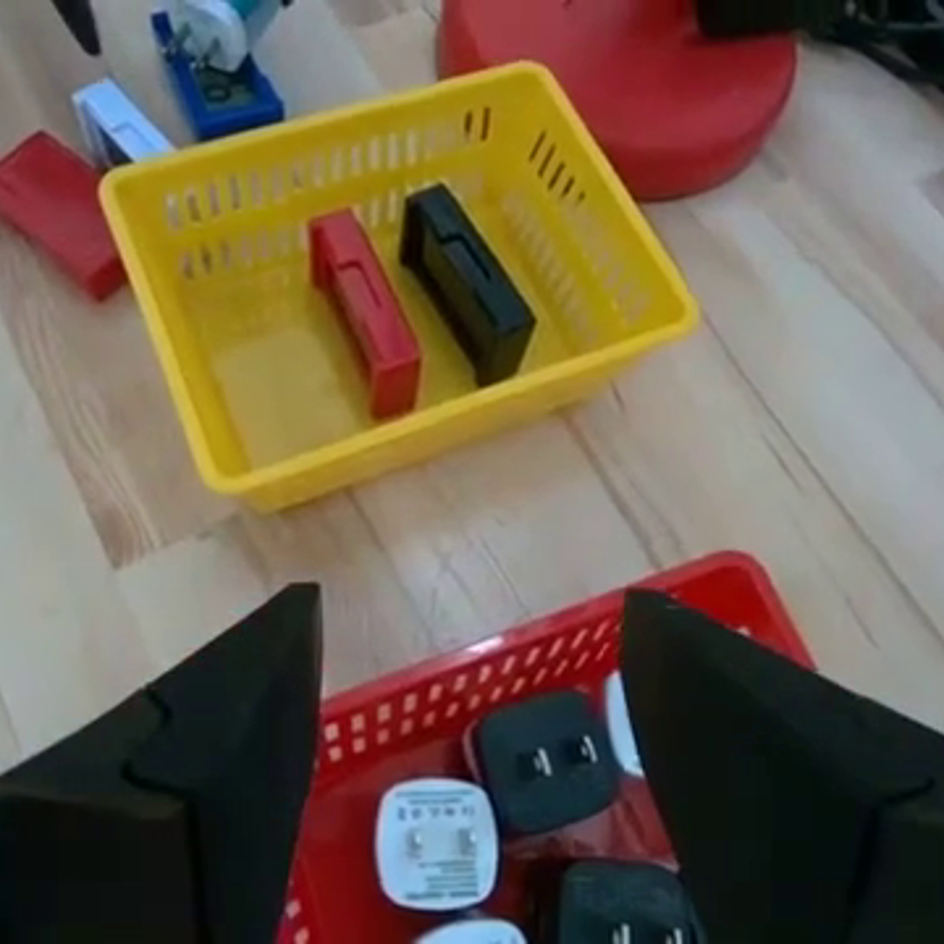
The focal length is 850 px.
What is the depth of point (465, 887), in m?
0.20
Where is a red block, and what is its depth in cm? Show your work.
Position in the image: (35, 187)
Endpoints: (37, 245), (96, 174)
Apparent size = sqrt((96 - 37)**2 + (245 - 174)**2) = 92 px
True size ~ 3.4 cm
Depth = focal length * true size / apparent size = 850 * 3.4 / 92 = 31.4 cm
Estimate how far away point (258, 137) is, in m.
0.26
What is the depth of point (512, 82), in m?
0.28
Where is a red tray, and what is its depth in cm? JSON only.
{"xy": [397, 722], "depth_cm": 22.6}
